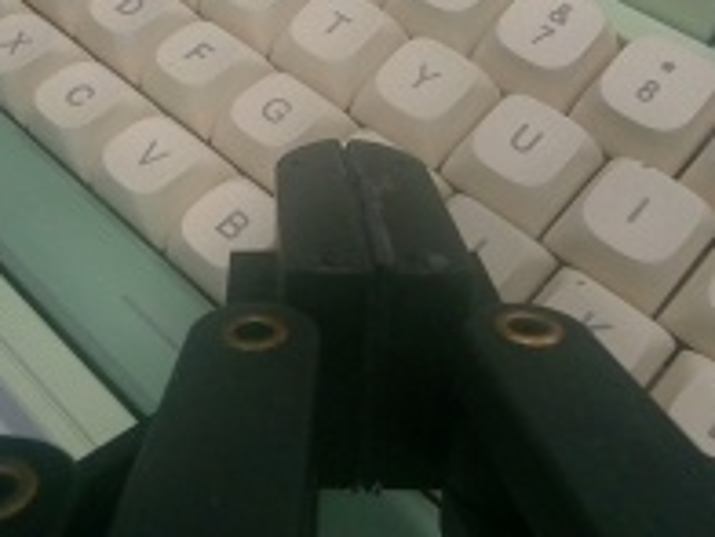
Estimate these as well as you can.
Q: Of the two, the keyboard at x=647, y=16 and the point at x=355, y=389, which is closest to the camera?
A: point at x=355, y=389
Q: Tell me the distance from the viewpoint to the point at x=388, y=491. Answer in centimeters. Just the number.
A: 8.7
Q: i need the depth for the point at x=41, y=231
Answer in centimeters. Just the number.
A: 11.7
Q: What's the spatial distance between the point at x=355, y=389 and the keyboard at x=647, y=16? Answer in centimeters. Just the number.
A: 8.8
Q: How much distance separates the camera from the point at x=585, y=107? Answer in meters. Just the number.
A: 0.120
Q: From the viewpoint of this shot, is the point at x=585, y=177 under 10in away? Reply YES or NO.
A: YES
